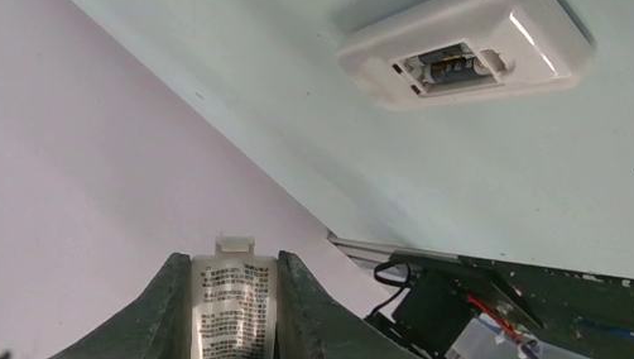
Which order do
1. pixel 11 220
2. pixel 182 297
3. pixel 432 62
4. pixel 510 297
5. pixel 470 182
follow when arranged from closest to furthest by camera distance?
pixel 182 297 → pixel 432 62 → pixel 470 182 → pixel 510 297 → pixel 11 220

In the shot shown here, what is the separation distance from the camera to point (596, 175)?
0.268 meters

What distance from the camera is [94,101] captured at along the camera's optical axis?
0.770 m

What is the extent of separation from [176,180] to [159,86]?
0.469ft

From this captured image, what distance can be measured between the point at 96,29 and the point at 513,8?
2.384 feet

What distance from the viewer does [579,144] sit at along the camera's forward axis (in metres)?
0.257

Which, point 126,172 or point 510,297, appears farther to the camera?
point 126,172

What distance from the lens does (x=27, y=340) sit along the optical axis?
71.7 cm

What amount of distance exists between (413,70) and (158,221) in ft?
1.994

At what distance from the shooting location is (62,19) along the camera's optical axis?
767 millimetres

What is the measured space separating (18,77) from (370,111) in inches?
23.92

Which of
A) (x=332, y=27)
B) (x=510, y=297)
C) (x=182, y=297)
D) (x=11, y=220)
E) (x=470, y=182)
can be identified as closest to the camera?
(x=182, y=297)

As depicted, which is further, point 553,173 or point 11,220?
point 11,220

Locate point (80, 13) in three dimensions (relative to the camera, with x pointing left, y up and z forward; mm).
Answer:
(353, 248, 774)

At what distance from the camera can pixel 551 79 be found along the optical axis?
0.201m

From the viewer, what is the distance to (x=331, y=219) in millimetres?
734

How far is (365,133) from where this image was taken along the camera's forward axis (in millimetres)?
406

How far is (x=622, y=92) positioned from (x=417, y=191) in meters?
0.225

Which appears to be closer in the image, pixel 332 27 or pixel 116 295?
pixel 332 27

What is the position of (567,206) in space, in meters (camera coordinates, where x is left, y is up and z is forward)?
(-0.130, -0.015, 0.307)

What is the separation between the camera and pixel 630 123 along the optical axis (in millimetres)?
226

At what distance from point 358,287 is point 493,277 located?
0.416 metres

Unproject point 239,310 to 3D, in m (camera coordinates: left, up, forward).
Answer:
(0.021, -0.035, 0.143)
